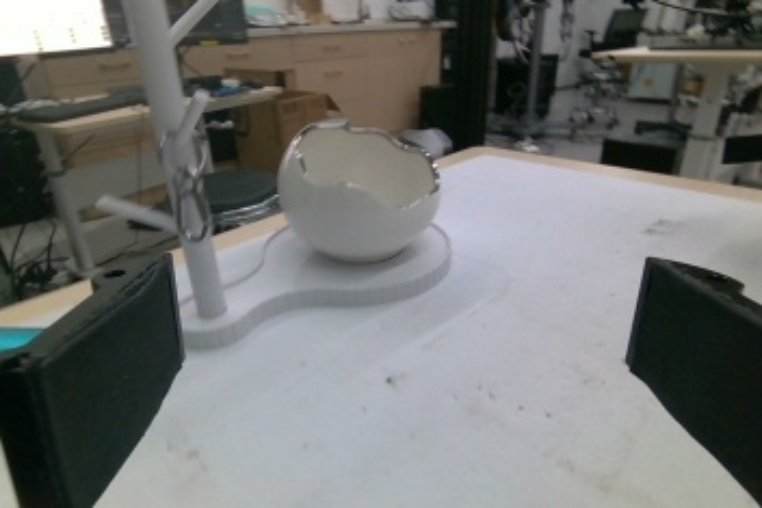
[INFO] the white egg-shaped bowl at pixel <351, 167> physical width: 0.125 m.
